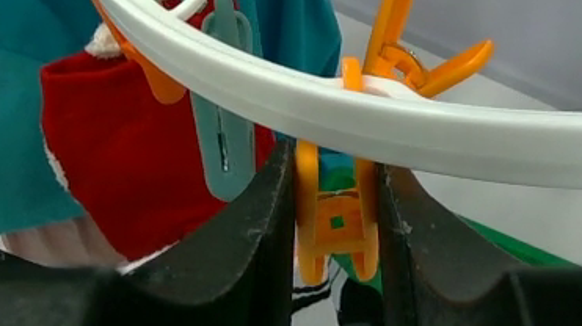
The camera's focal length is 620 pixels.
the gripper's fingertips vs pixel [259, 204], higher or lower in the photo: higher
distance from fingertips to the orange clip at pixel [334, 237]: 2.0 cm
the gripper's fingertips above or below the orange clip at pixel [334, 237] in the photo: above
